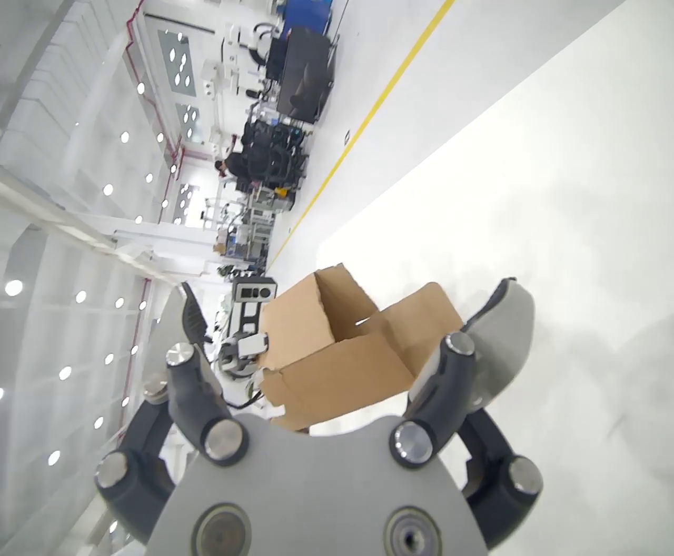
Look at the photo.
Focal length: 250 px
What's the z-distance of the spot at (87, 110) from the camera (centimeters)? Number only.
404.7
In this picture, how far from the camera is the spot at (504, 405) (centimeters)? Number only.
21.1
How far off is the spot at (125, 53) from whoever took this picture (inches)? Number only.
190.5
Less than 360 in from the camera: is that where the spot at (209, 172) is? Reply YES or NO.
YES
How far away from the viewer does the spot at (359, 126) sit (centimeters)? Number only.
222.3
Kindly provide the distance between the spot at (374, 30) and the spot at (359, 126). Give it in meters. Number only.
0.962
